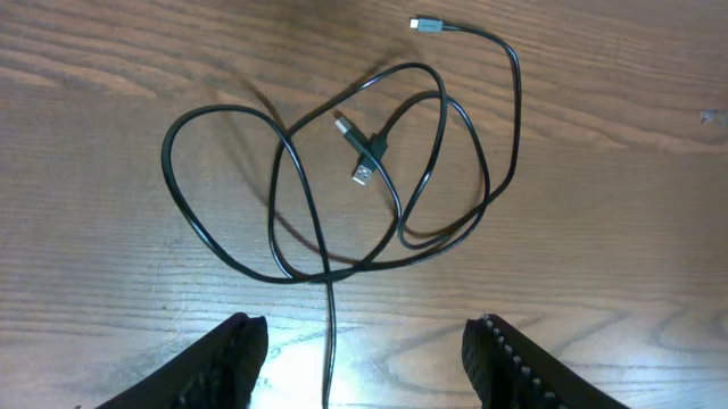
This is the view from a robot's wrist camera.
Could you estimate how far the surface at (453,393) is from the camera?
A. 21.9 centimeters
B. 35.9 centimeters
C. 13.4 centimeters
B

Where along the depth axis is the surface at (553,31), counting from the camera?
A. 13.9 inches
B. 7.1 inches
A

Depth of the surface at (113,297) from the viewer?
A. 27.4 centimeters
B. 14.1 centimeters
A

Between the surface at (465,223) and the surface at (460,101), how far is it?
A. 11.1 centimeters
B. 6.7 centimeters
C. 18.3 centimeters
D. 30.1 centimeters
A

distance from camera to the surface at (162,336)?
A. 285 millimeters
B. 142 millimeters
A

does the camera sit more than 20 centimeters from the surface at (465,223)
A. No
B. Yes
B

